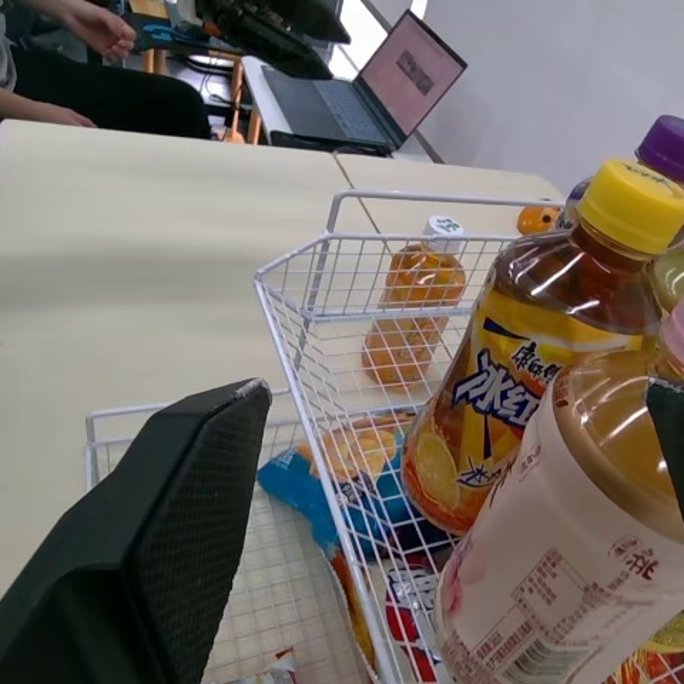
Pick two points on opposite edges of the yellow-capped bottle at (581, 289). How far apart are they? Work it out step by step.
Actual span ~ 14.9 cm
Opposite edges: (403, 476), (680, 187)
Span in the image = sqrt((680 - 403)**2 + (476 - 187)**2) = 400 px
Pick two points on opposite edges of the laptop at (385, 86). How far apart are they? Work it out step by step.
Actual span ~ 36.3 cm
Opposite edges: (289, 124), (459, 58)
Span in the image = sqrt((459 - 289)**2 + (124 - 58)**2) = 182 px
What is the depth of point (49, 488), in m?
0.343
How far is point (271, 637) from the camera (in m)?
0.321
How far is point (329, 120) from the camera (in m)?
1.159
